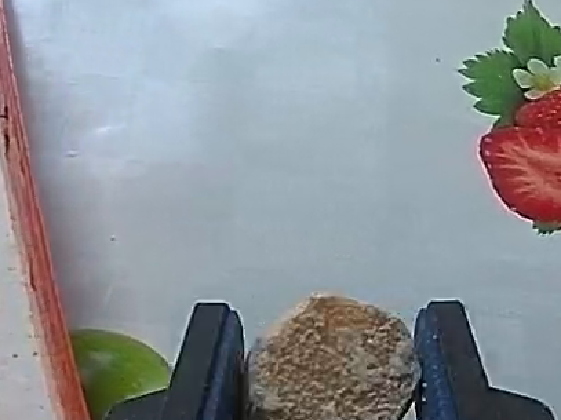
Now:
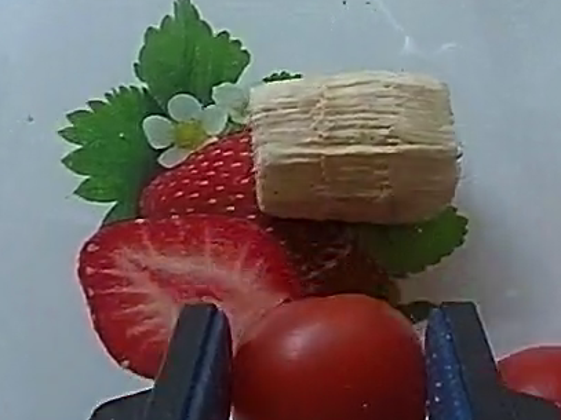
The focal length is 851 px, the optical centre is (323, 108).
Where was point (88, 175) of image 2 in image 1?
[481, 97]
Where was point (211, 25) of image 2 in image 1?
[548, 20]
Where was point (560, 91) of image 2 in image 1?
out of view
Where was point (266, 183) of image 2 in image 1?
out of view
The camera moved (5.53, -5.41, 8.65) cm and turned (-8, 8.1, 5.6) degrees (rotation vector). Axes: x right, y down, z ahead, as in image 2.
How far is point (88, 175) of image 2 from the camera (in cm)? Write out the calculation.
Match in image 1: (481, 97)
Lens distortion: too large to triangulate
Depth by eye ≈ 16.3 cm
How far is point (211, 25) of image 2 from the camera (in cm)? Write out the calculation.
Match in image 1: (548, 20)
Lens distortion: too large to triangulate
Depth by eye ≈ 18.7 cm
